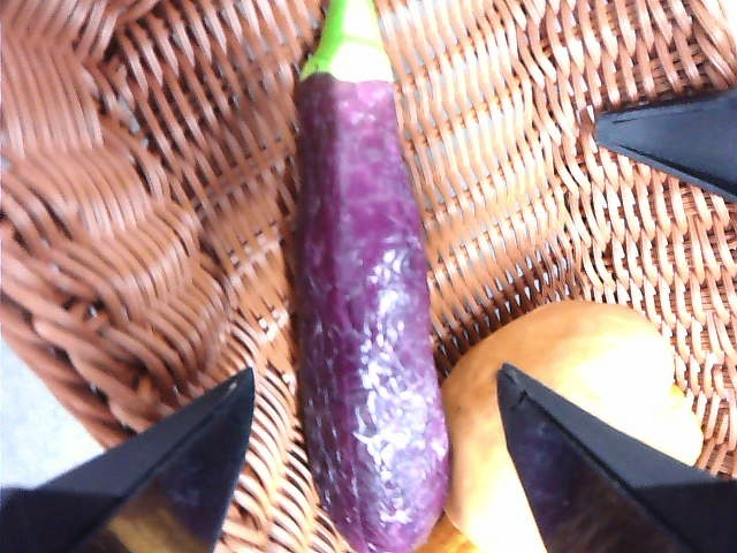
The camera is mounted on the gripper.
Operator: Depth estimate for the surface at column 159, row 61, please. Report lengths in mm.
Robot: 156 millimetres
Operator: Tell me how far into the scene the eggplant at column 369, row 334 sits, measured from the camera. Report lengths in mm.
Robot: 167 millimetres
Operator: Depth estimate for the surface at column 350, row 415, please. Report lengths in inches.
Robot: 6.6 inches
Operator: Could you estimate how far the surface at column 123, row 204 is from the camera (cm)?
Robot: 15.2 centimetres
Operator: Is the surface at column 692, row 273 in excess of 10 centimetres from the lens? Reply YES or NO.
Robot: YES
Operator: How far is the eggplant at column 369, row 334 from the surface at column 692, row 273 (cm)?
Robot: 11.7 centimetres
